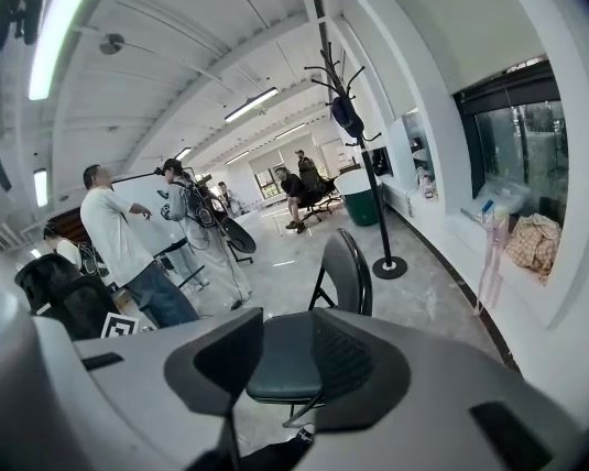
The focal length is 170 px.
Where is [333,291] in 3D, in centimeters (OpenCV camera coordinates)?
(33.1, 47.7, 138.4)

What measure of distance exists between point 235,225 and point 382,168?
274.6 centimetres

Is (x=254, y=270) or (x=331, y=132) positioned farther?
(x=331, y=132)

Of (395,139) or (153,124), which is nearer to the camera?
(395,139)

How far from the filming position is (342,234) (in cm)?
44.7

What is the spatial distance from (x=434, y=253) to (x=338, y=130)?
4295 mm

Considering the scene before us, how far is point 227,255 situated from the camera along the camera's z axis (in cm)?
158.9

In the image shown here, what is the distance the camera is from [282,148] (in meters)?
4.461

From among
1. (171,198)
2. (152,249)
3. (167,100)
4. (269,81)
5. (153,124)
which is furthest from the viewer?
(269,81)

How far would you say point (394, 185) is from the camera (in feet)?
6.481

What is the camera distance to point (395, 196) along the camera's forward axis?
6.375 ft

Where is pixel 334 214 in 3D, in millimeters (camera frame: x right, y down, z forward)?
(791, -424, 3254)

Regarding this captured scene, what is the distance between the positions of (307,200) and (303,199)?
95 mm

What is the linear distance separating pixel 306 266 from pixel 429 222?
1317 millimetres

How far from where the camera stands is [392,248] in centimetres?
158.4

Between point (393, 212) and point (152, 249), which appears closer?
point (152, 249)

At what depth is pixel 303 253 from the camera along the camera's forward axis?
7.357ft

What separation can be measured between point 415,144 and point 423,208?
94.0 cm

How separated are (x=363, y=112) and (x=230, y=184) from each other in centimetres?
408.7

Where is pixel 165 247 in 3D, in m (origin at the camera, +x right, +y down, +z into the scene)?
(-1.456, 0.147, 1.594)

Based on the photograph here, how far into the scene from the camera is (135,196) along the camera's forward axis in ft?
4.390

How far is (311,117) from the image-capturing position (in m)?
4.123

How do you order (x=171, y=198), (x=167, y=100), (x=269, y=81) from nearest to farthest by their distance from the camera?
(x=171, y=198) < (x=167, y=100) < (x=269, y=81)
